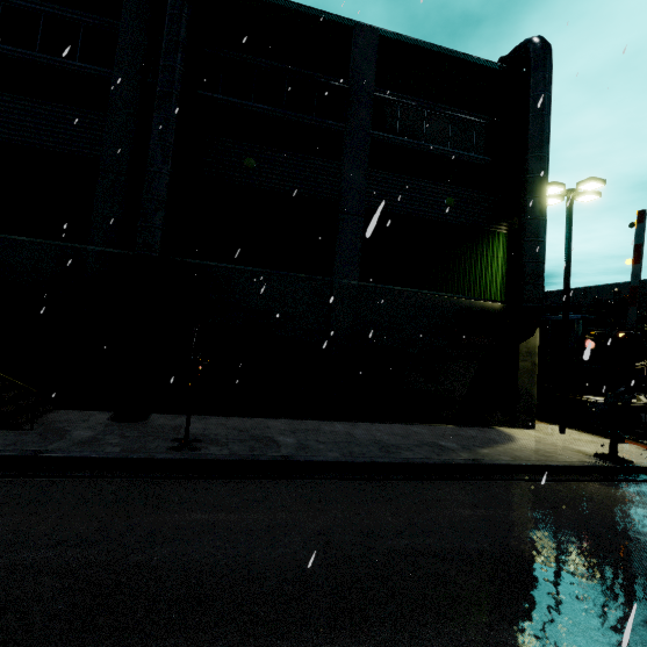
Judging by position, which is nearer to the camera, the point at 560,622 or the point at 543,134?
the point at 560,622

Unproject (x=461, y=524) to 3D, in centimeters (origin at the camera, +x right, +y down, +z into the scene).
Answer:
(245, 357, 693)

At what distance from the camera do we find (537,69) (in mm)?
14559

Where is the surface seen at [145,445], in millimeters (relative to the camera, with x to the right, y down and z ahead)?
(-4088, 2779, 8473)

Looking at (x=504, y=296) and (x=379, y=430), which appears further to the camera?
(x=504, y=296)

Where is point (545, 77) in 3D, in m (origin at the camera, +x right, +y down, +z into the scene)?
(8.62, -9.62, 14.46)

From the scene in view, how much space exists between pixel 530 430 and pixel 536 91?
13317 millimetres

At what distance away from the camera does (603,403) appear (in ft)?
38.8

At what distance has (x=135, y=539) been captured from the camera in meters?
5.27

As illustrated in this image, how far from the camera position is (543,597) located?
201 inches

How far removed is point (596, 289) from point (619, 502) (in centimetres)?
6098

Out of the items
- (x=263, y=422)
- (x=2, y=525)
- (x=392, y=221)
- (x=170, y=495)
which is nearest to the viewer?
(x=2, y=525)

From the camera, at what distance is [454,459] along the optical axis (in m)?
9.95

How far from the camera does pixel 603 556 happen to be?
6352 mm

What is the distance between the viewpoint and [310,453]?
9206 millimetres

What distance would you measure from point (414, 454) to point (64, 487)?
25.7 ft

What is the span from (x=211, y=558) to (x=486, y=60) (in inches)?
756

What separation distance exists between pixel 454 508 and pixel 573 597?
2.52 metres

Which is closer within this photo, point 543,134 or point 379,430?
point 379,430

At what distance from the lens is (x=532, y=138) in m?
14.5

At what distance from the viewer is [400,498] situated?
7757 millimetres

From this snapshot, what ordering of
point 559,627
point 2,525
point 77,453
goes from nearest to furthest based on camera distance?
point 559,627
point 2,525
point 77,453

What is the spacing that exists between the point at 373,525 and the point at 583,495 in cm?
590
